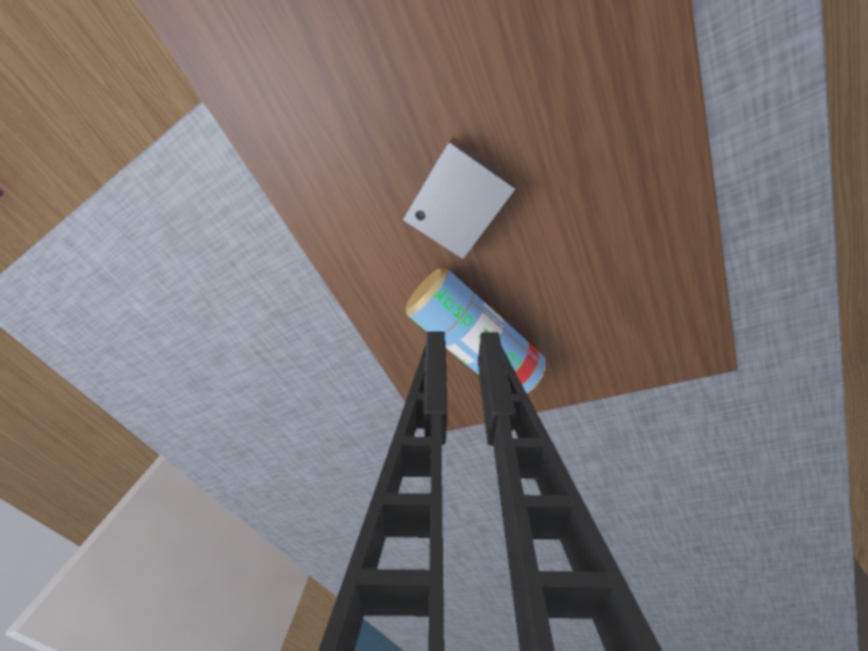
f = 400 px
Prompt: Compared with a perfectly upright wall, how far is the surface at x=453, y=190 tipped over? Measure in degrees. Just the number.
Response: 90

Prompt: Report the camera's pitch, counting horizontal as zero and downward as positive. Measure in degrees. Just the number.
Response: 55

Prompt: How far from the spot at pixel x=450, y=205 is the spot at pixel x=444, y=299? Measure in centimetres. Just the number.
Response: 7.3

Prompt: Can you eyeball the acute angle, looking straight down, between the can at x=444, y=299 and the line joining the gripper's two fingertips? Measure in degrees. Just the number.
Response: 41

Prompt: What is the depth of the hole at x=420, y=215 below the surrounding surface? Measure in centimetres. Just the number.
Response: 1.0

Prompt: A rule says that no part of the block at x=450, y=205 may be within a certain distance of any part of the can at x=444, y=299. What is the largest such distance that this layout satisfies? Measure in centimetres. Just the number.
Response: 1.7

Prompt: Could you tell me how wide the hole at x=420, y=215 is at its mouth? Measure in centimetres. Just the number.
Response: 0.9

